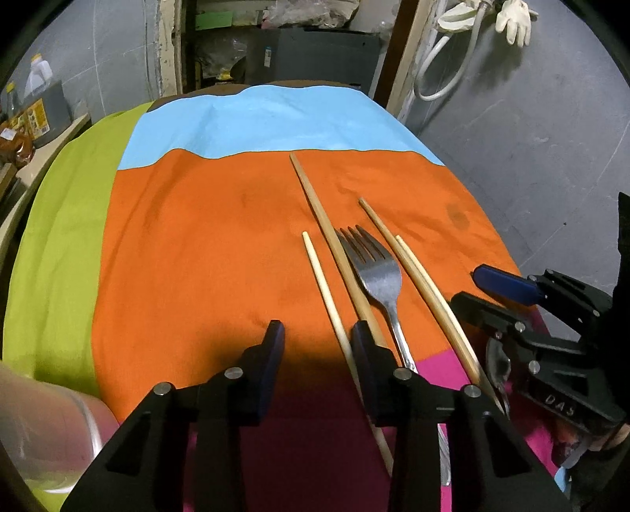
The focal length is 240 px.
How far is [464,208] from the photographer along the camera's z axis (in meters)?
0.204

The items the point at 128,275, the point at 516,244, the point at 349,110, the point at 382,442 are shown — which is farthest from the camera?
the point at 516,244

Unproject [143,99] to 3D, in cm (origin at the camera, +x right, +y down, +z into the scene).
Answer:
(-42.0, -40.3, 36.6)

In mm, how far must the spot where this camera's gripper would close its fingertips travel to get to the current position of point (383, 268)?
51

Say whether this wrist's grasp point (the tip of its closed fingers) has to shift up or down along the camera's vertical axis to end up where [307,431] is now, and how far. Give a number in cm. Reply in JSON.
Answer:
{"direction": "down", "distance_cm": 4.2}

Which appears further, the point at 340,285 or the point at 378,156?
the point at 378,156

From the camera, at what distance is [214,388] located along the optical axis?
0.227 feet

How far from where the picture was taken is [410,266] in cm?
14.9

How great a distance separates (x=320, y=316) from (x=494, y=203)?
734mm

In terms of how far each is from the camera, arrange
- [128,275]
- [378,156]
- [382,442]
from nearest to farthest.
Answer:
[382,442] < [128,275] < [378,156]

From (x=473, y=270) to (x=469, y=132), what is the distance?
69.4cm

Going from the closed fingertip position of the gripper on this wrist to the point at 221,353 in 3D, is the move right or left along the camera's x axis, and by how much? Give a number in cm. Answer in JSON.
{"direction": "left", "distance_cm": 4.6}

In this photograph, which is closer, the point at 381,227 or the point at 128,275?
the point at 128,275

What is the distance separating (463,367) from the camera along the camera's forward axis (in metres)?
0.118

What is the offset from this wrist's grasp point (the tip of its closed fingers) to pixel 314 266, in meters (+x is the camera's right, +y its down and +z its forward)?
(-0.001, -0.035, 0.011)

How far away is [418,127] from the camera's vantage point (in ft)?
2.417

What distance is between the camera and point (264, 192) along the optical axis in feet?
0.551

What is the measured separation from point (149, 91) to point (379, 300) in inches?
25.88

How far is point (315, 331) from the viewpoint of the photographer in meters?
0.122

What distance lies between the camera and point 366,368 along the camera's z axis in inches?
3.47

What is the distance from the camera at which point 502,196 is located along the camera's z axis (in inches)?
21.22

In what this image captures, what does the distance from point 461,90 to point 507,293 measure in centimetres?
77.6

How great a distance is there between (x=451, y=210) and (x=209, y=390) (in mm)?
228

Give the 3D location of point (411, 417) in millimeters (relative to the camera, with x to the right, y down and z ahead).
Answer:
(28, 45, 57)

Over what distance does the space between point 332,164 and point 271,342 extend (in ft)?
0.527

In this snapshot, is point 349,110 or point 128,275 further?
point 349,110

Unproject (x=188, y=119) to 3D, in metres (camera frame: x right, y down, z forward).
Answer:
(-0.136, -0.155, 0.196)
